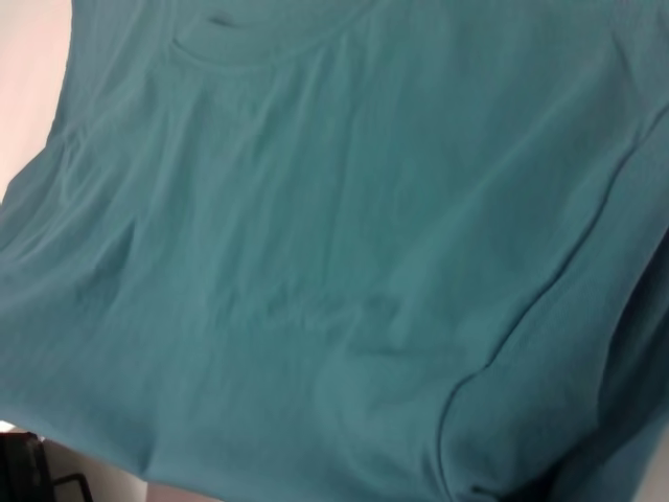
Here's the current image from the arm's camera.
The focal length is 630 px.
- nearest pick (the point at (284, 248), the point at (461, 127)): the point at (461, 127)
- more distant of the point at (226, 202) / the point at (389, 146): the point at (226, 202)
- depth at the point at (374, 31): 12.7 in
